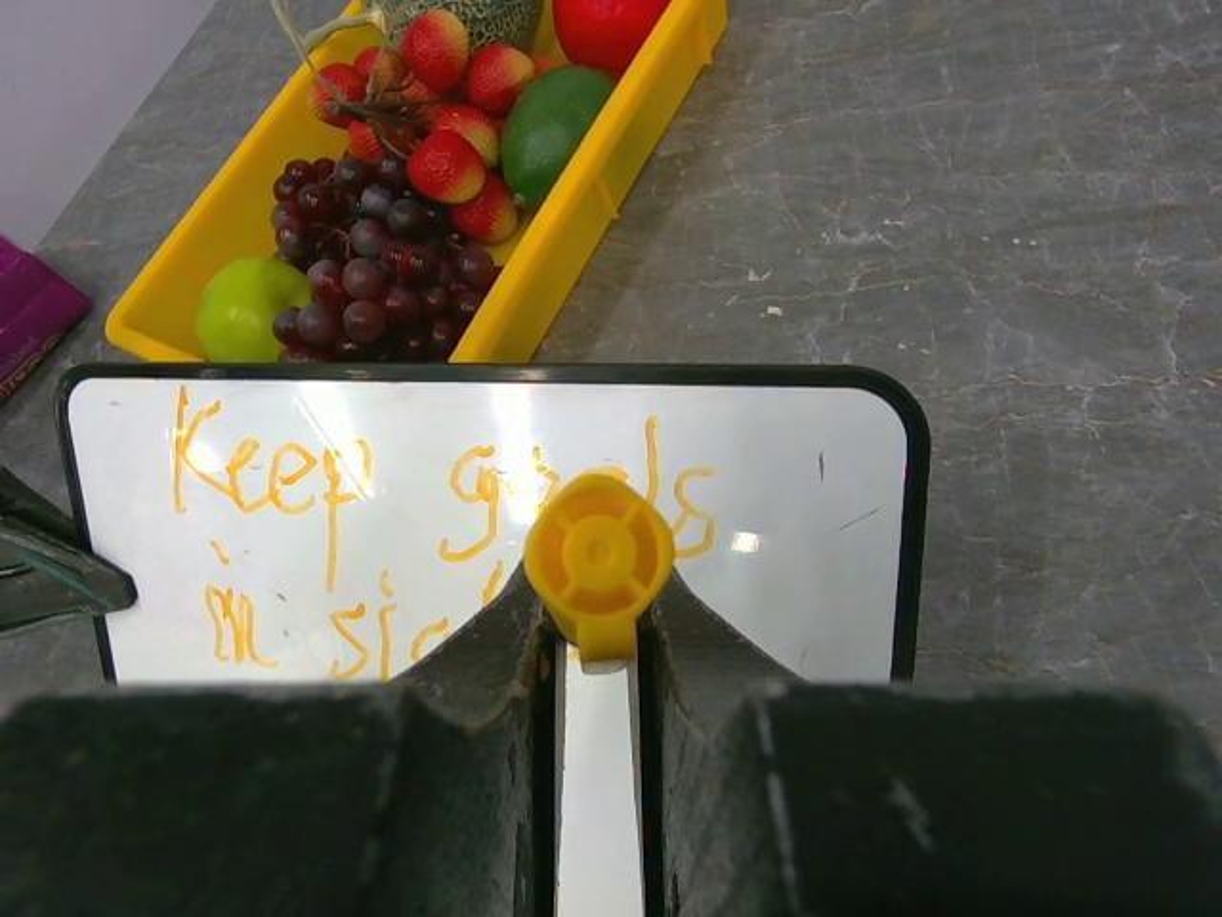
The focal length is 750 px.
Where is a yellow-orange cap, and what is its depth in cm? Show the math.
Location: (600, 545)
Edges: (548, 606), (668, 524)
Size in pixels = √((668 − 548)² + (606 − 524)²) = 145 px
Real size ≈ 1.7 cm
Distance from the camera = focal length × real size ÷ size in pixels = 750 × 1.7 ÷ 145 = 8.8 cm
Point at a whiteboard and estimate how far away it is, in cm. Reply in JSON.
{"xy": [308, 520], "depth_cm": 25.1}
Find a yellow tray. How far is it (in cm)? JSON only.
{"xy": [226, 224], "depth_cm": 45.8}
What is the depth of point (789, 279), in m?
0.38
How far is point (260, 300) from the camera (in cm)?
39.7
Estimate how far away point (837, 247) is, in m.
0.38
